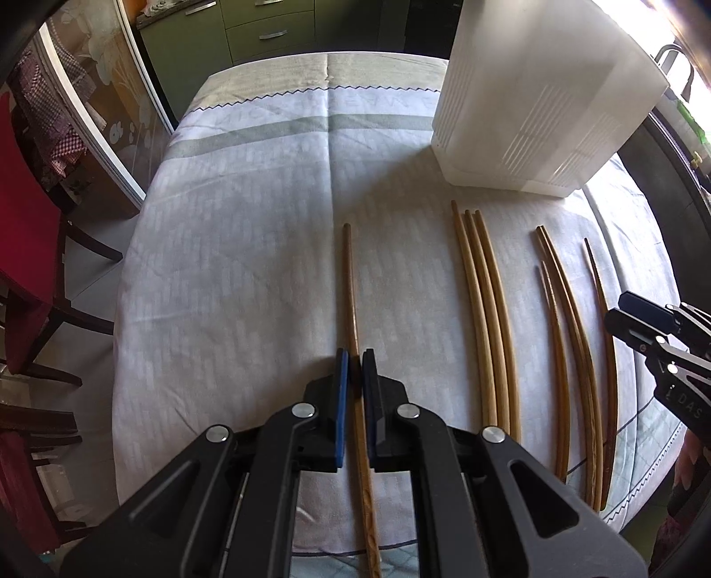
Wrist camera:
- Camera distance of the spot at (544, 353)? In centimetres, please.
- 13.3 centimetres.
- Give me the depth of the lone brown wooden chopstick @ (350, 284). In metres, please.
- 0.140 metres.
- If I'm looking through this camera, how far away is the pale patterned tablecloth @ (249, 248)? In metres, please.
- 0.147 metres.
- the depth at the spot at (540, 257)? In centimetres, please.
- 15.5 centimetres.
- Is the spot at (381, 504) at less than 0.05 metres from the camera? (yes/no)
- No.
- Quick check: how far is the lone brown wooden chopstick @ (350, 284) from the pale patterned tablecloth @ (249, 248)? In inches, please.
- 2.4 inches.
